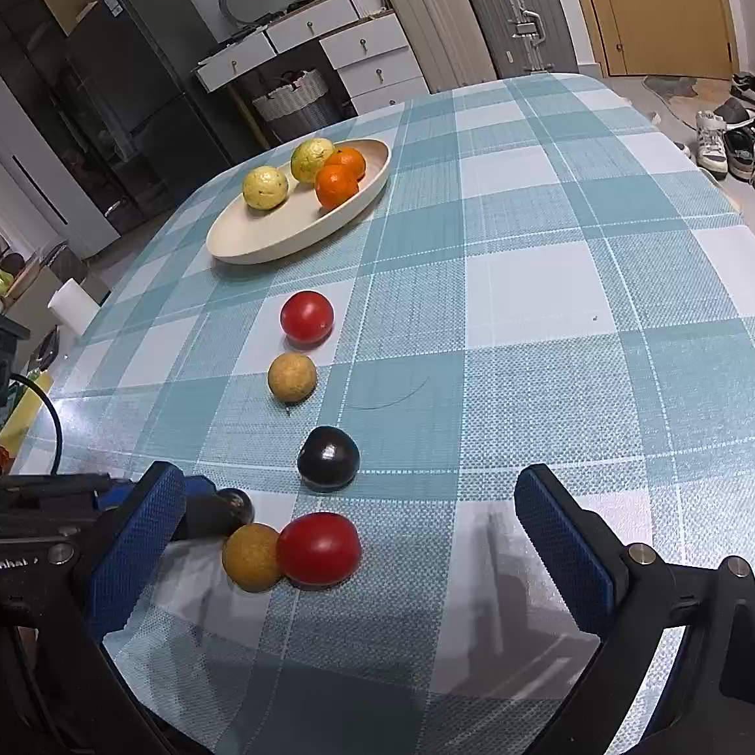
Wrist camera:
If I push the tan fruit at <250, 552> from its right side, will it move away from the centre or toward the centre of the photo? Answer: Away from the centre
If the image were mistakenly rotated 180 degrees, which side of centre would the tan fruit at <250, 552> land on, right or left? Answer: Right
